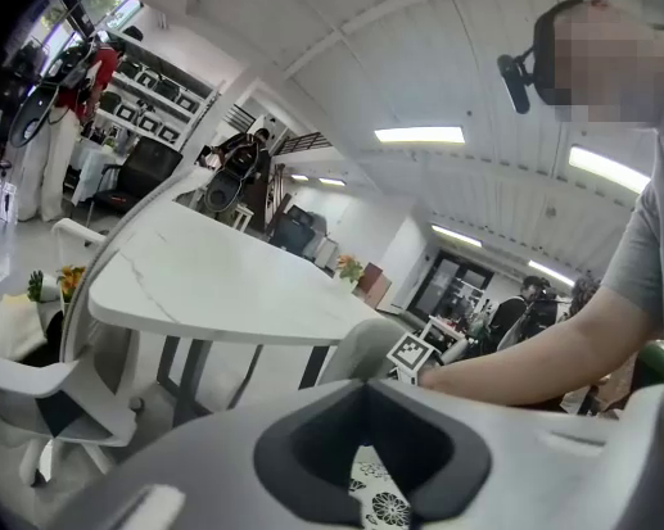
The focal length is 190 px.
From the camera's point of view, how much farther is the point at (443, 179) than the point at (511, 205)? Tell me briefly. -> 70 cm, approximately.
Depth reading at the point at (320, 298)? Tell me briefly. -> Maybe 51 cm.
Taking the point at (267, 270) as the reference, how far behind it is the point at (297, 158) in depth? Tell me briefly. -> 513 cm.
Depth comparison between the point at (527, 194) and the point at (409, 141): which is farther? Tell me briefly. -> That's the point at (409, 141).
